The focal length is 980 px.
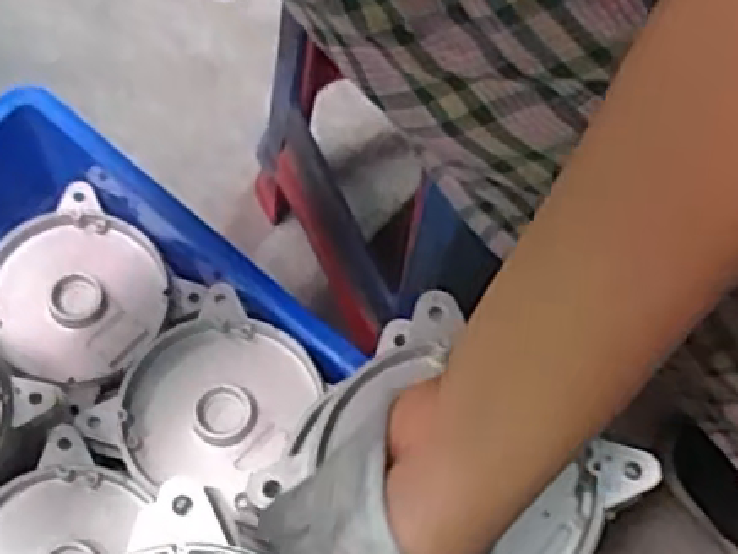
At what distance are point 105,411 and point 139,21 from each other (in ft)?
2.092

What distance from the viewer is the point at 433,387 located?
0.343 meters

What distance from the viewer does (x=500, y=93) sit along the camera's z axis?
16.14 inches

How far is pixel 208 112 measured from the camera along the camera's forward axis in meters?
1.132

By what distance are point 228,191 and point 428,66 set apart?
70.2 centimetres

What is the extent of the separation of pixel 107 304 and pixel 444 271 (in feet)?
0.911

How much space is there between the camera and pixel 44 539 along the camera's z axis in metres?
0.623

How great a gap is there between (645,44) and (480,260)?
0.323m

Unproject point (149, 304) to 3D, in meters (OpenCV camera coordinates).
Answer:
(-0.171, 0.023, 0.755)

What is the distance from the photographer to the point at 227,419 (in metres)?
0.662

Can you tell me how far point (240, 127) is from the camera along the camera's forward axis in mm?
1124

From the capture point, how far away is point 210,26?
3.837 feet

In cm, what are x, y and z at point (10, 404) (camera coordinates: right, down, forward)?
(-23.3, 8.3, 62.2)

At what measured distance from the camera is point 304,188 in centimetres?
89.5

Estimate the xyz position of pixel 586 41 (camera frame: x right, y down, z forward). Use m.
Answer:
(0.077, -0.082, 0.365)

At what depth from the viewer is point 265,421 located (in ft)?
2.200
